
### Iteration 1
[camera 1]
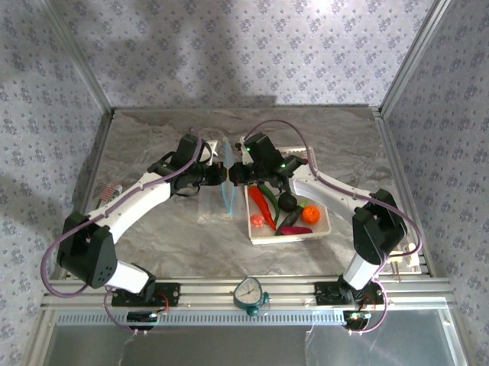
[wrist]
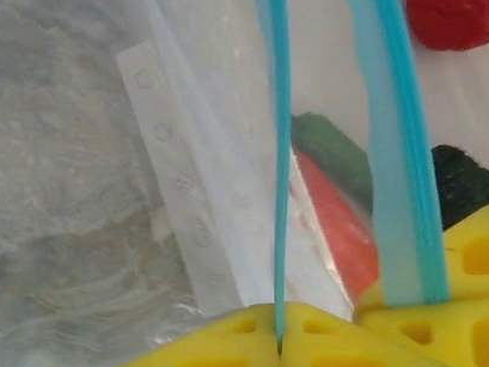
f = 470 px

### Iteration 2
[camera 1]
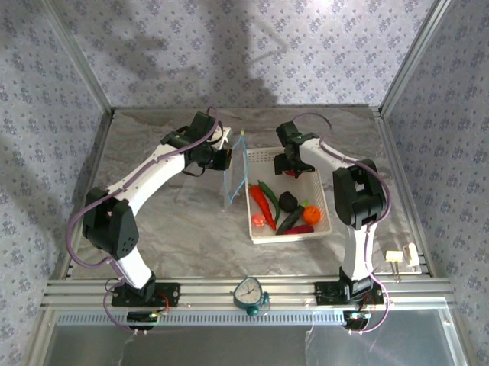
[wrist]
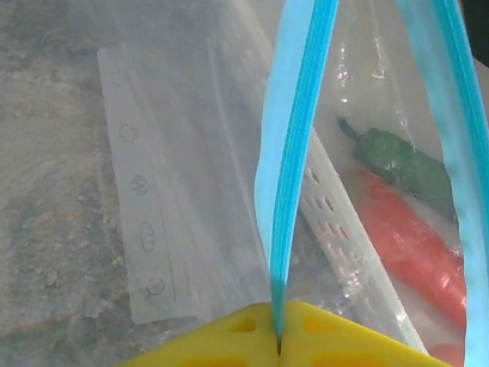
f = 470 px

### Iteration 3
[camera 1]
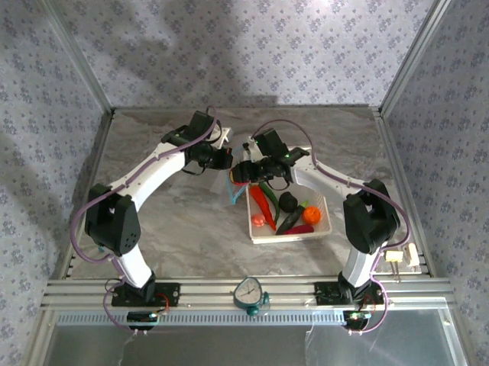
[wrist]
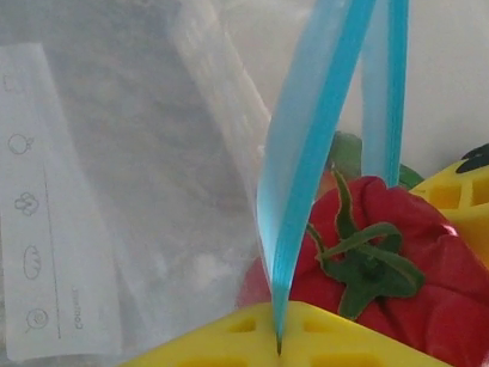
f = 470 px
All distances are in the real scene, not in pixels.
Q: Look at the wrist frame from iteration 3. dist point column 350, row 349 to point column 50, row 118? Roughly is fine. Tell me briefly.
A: I'd say 20cm.
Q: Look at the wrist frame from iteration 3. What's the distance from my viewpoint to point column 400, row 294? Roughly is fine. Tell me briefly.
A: About 11cm from the camera.
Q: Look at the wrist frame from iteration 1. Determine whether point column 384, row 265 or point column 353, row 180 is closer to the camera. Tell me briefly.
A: The closer one is point column 384, row 265.
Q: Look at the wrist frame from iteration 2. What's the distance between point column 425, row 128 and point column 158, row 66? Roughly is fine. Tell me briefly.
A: approx 16cm
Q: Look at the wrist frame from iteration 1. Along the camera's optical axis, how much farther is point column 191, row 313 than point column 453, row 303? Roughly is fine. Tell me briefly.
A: Just about 17cm.
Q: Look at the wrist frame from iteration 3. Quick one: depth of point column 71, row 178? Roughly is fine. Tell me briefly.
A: The camera is 23cm from point column 71, row 178.
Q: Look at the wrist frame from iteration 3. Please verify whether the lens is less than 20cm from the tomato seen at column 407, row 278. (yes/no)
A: yes
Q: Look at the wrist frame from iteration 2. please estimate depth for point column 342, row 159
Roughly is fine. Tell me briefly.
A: 26cm or so.
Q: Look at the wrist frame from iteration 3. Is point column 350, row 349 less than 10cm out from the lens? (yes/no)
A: yes
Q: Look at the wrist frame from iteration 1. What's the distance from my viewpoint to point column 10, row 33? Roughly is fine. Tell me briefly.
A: Its depth is about 22cm.
